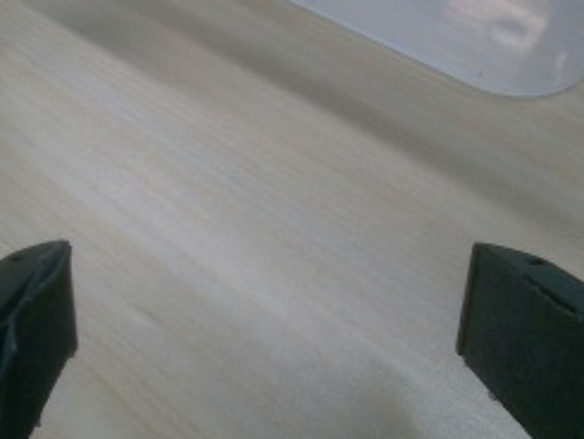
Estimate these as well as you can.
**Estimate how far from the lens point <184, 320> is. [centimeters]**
Around 13.3 cm.

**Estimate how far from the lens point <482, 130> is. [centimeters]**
Around 17.0 cm.

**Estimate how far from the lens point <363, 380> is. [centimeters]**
Around 13.0 cm.

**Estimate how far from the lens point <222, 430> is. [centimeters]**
Around 12.2 cm.

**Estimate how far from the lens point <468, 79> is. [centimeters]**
Around 17.9 cm.

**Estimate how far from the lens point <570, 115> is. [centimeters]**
Around 17.5 cm.

